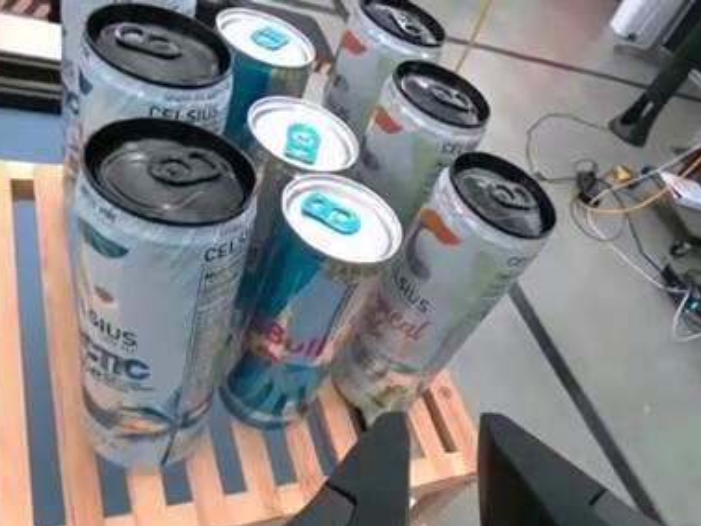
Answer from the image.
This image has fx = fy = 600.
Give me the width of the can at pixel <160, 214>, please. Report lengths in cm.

Approximately 5.3 cm

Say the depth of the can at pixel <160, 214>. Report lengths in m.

Approximately 0.180 m

